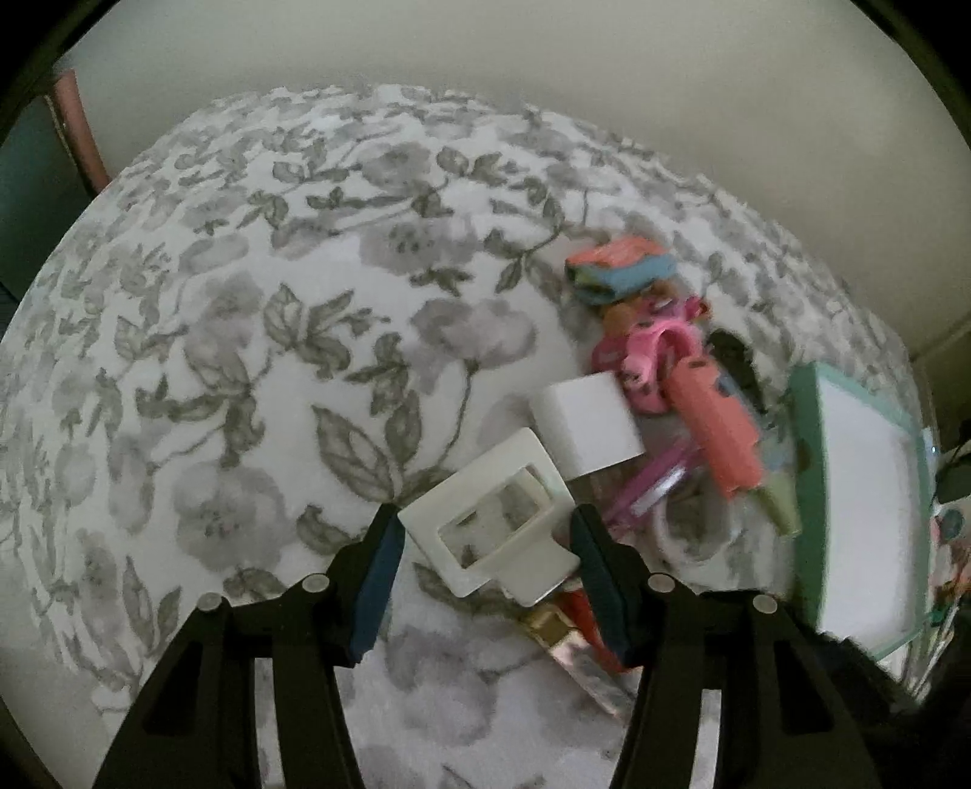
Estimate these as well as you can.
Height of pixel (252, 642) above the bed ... 91 millimetres
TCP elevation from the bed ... 37 millimetres
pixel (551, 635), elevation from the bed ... 18 millimetres
